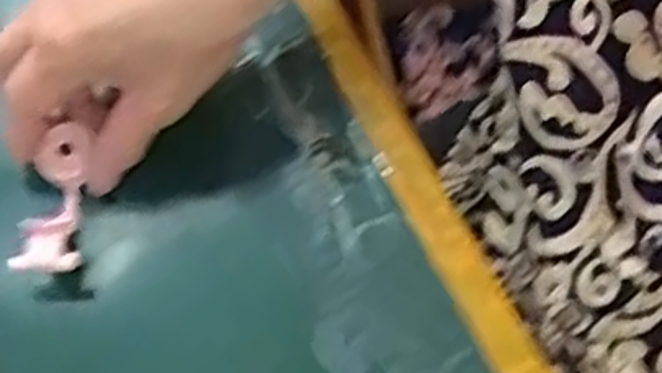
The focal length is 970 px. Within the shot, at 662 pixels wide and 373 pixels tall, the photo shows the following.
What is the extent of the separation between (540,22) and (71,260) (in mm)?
222

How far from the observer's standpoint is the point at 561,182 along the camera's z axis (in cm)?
37.4

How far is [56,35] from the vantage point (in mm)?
384

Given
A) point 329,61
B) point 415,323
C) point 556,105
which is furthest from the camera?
point 329,61

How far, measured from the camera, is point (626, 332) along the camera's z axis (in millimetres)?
382

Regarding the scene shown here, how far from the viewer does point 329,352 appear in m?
0.425

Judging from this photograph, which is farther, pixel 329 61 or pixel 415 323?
pixel 329 61

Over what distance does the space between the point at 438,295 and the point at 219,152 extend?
0.125 meters

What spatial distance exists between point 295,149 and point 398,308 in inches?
3.50

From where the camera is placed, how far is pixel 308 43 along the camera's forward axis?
1.580ft

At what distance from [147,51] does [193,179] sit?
90 mm

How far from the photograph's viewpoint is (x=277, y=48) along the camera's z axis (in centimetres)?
47.8

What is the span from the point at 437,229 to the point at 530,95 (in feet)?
0.332

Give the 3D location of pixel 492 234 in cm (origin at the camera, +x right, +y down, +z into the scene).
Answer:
(7.6, 2.3, 45.7)

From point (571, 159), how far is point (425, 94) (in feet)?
2.640

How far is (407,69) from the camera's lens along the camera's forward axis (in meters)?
1.191

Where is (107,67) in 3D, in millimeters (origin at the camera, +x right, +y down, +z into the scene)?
(-93, -49, 398)

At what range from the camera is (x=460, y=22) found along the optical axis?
47.15 inches

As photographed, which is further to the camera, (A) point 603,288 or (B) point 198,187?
(B) point 198,187

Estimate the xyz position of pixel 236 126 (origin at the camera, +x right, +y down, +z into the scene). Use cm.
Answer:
(-4.6, -2.9, 47.0)

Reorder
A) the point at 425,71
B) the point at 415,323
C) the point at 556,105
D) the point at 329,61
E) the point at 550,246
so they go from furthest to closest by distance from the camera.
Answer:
the point at 425,71 > the point at 329,61 > the point at 415,323 > the point at 550,246 > the point at 556,105

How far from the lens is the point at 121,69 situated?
400 millimetres

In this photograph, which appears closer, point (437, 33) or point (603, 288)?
point (603, 288)
